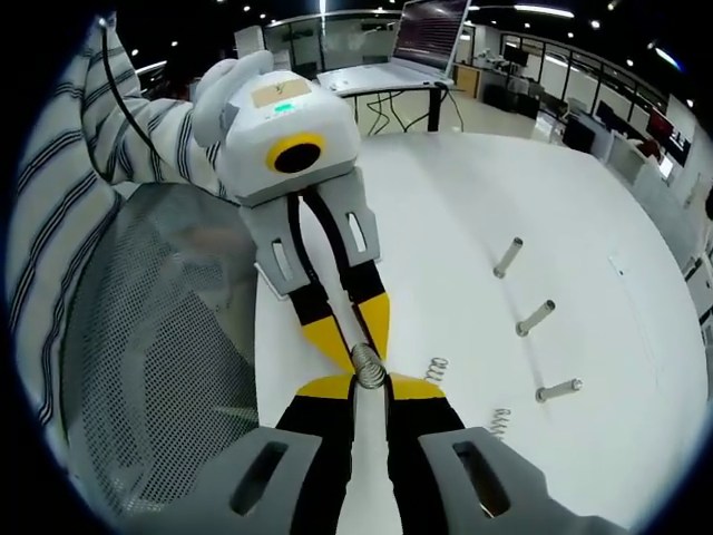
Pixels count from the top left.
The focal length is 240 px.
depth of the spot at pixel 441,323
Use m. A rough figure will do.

That's 0.22 m.

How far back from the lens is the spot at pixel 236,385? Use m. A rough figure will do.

I'd say 0.20 m.

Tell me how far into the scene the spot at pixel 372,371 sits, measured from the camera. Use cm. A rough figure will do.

Approximately 12 cm.

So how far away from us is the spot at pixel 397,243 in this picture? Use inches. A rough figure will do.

The camera is 11 in from the spot at pixel 397,243.

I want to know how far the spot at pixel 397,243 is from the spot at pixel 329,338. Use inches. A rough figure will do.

It's about 7 in.

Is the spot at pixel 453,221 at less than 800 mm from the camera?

Yes.

